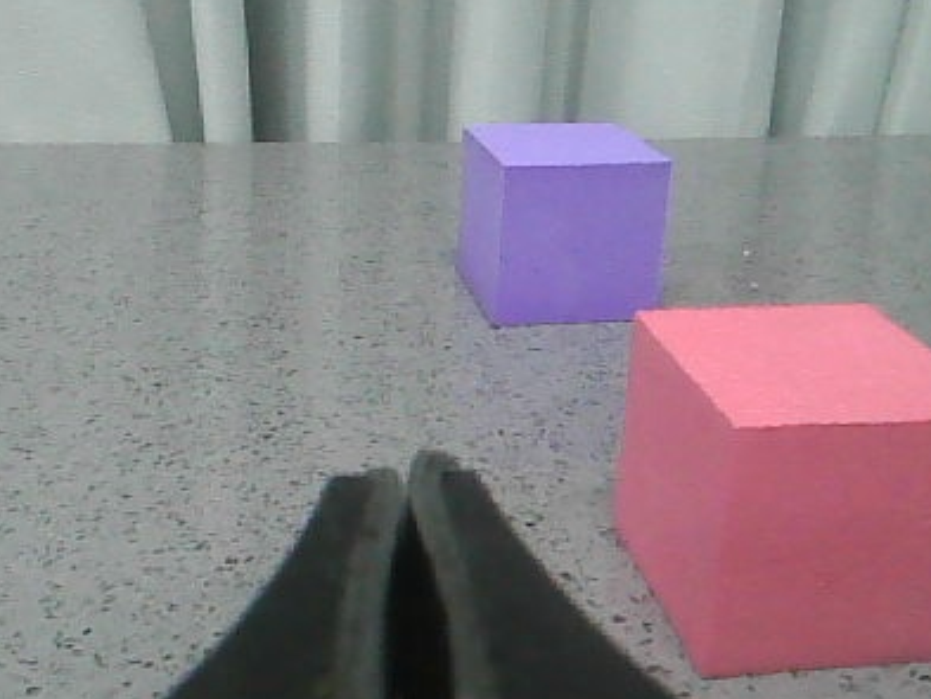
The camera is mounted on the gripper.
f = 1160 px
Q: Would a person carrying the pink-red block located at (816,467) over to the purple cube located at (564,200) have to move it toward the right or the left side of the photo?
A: Left.
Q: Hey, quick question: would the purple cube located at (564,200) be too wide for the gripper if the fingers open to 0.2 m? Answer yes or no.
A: No.
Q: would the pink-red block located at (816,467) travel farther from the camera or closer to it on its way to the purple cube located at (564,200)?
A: Farther.
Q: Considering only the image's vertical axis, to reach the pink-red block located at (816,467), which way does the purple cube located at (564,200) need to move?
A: Down.
